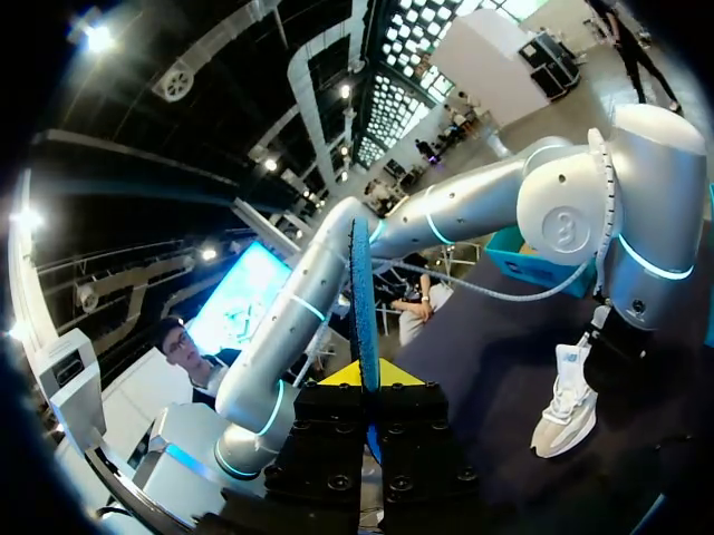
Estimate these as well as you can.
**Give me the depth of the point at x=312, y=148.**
6.88 m

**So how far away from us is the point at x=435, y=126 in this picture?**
6.35 m

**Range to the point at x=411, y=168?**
7.35 m

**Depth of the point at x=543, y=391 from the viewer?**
0.38 m

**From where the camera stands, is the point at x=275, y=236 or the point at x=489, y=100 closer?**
The point at x=489, y=100

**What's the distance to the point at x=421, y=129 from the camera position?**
6.63 m

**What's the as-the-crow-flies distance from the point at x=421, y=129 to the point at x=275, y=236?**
5.84 m

